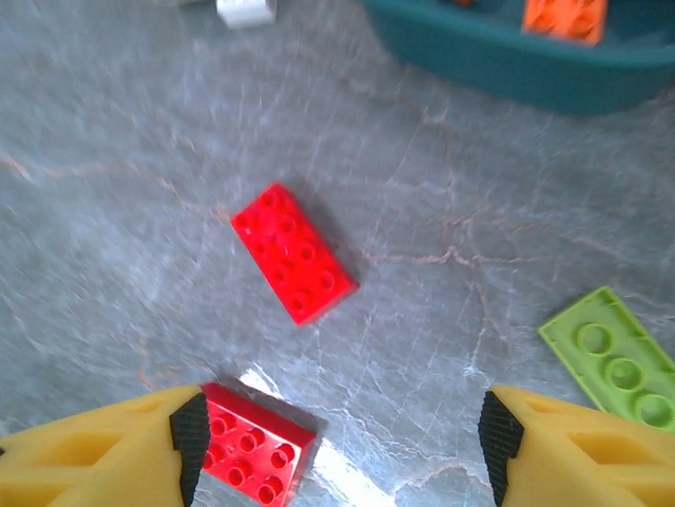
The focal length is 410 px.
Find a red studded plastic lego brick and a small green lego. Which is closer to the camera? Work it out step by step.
Red studded plastic lego brick: pixel (308, 279), depth: about 18.9 cm
Small green lego: pixel (622, 369), depth: about 16.0 cm
Compare the depths: 16.0 < 18.9
Closer: small green lego
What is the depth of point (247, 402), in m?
0.206
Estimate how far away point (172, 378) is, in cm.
22.3
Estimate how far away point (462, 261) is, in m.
0.191
